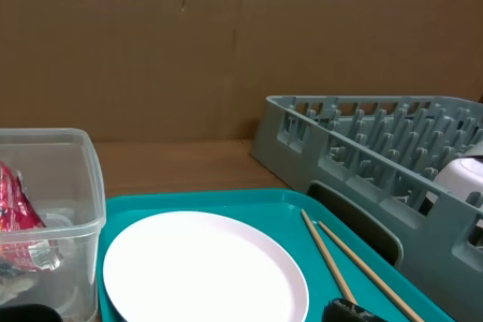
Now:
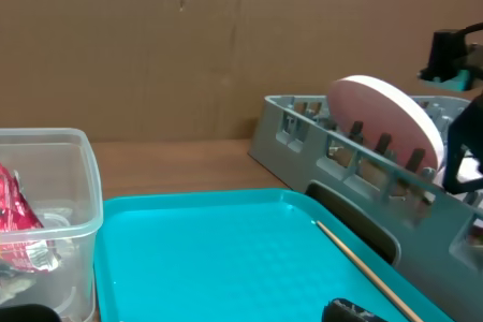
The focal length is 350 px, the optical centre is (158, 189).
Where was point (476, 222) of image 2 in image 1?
[478, 223]
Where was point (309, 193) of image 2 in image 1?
[311, 194]
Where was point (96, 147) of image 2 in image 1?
[98, 147]
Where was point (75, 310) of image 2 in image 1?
[77, 310]
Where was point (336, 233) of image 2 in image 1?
[338, 233]
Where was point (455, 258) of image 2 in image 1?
[458, 259]
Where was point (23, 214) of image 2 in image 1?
[25, 213]
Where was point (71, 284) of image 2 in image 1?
[73, 284]
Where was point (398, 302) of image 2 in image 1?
[400, 302]
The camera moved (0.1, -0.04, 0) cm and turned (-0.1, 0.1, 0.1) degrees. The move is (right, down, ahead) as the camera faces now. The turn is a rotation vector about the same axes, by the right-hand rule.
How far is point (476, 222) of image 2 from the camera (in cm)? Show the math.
In image 1: (478, 223)
Lens distortion: too large to triangulate
Depth ~ 31.5 cm
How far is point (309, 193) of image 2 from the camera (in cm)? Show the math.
In image 1: (311, 194)
Lens distortion: small
Corrected for the turn = (311, 194) rotated by (0.1, -0.1, -0.1) degrees = (310, 193)
Parallax in x = 310 - 309 = 1 px, too small to triangulate
Depth ~ 49.3 cm
